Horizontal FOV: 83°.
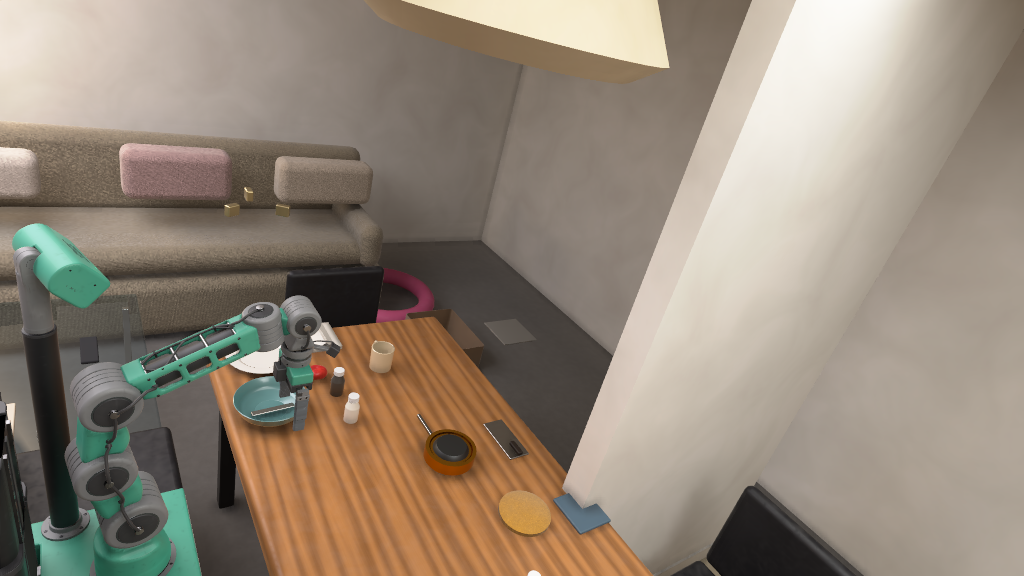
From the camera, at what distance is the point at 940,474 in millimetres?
2620

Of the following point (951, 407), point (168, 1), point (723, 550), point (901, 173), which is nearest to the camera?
point (901, 173)

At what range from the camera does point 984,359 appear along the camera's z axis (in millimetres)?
2460

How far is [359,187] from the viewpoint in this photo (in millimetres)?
3683

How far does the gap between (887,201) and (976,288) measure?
3.273 feet

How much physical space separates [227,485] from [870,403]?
294.2 centimetres

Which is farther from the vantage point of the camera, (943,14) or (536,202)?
(536,202)

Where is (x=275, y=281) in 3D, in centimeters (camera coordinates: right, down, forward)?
(-138.2, -3.8, 339.5)

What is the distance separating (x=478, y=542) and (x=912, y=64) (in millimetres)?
1729

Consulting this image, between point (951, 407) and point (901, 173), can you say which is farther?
point (951, 407)

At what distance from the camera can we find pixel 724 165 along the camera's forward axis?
1.312 m

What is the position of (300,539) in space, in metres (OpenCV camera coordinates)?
(-0.539, 0.641, 1.481)

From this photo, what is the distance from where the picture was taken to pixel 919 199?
2.017 meters

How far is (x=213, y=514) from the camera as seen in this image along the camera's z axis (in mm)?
2339

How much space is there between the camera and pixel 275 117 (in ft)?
13.067

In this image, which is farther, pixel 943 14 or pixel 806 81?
pixel 943 14

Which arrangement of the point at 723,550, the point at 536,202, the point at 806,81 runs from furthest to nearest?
1. the point at 536,202
2. the point at 723,550
3. the point at 806,81

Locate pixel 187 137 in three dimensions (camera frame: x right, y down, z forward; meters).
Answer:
(-1.862, -0.864, 3.334)

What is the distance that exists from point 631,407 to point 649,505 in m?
0.643

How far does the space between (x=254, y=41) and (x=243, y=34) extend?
0.073m

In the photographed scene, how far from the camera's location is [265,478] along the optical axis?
63.70 inches

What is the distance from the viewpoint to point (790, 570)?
6.067 feet

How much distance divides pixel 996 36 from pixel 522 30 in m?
1.638
